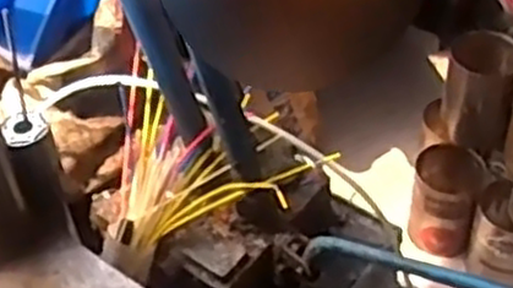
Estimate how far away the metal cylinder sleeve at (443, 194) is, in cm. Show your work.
Opposite edges: (460, 146), (426, 252)
True span: about 15.2 cm
Span in pixels = sqrt((460 - 426)^2 + (252 - 146)^2) = 111 px
Focal length: about 840 px
Distance = focal length * true span / span in pixels = 840 * 15.2 / 111 = 115.0 cm
